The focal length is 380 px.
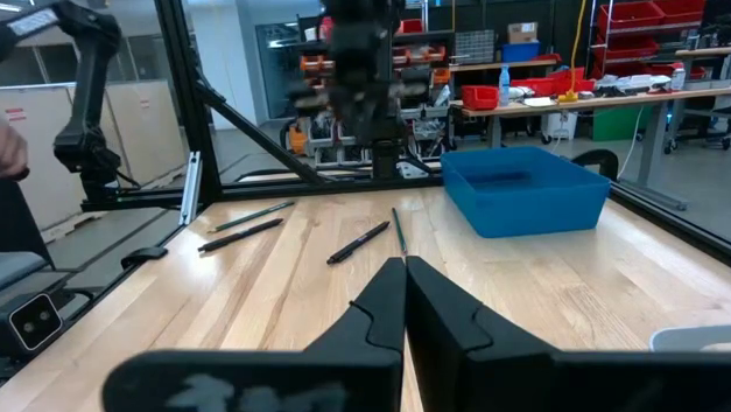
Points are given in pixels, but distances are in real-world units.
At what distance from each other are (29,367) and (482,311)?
45.6 cm

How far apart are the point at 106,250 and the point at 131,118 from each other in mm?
1560

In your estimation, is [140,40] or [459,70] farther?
[140,40]

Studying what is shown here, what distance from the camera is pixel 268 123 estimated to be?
5165 millimetres

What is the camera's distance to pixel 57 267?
242.5cm

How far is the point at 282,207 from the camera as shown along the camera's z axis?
0.699m

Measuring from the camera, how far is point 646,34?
376.9 centimetres

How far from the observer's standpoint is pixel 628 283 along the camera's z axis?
15.73 inches

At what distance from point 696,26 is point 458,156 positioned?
14.311ft

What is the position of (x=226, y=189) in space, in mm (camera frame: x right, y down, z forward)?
(-292, -34, 793)

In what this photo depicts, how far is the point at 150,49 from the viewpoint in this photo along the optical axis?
4234 millimetres

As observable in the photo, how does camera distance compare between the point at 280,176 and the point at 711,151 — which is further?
the point at 711,151

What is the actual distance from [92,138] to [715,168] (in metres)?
4.237

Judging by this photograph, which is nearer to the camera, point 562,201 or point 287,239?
point 562,201

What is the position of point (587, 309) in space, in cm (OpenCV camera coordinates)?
(21.6, 10.1, 36.5)

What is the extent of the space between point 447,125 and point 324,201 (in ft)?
6.136

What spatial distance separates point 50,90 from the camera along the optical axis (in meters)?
2.925

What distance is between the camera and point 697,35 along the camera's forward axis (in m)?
3.384

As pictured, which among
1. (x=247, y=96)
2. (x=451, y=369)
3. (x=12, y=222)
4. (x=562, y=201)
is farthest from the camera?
(x=247, y=96)

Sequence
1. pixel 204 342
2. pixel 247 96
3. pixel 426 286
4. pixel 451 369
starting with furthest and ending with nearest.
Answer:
pixel 247 96 > pixel 204 342 > pixel 426 286 > pixel 451 369

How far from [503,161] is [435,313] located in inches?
27.83

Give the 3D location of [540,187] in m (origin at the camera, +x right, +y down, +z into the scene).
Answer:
(0.318, -0.034, 0.684)

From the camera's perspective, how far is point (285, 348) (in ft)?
1.139
